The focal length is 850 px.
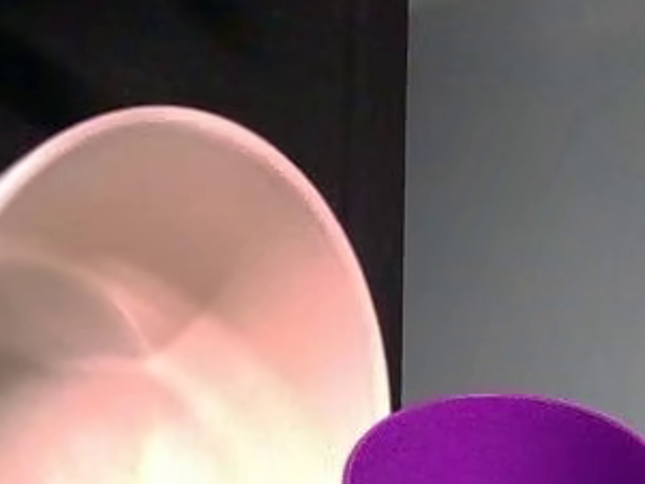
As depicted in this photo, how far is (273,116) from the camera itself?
338mm

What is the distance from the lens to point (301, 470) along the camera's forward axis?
23.8 centimetres

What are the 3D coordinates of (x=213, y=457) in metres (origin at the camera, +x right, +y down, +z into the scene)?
(-0.031, 0.062, 0.249)

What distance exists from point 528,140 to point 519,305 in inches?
5.73

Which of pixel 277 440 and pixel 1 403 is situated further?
pixel 277 440

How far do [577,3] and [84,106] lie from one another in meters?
0.570

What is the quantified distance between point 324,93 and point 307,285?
0.153m

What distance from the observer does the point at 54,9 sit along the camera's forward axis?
0.260 meters

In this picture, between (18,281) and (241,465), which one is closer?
(18,281)

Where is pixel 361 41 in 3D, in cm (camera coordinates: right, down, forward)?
(1.9, -9.5, 40.0)

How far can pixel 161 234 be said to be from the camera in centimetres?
23.0

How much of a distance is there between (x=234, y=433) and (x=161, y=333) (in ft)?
0.118

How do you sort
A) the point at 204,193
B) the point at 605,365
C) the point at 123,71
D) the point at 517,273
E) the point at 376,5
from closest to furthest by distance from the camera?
the point at 204,193, the point at 123,71, the point at 376,5, the point at 605,365, the point at 517,273

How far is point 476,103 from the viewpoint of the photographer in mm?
762

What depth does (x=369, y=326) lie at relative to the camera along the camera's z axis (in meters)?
0.236

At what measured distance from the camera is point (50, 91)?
0.839 ft

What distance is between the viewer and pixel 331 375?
24.1cm

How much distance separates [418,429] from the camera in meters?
0.154

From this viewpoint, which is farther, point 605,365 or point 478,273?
point 478,273

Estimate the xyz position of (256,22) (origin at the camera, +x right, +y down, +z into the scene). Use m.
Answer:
(-0.025, -0.087, 0.337)

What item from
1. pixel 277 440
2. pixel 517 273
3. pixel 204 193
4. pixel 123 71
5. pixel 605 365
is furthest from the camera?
pixel 517 273

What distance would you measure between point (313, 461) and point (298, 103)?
0.165m

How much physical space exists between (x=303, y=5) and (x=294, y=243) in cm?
16.8
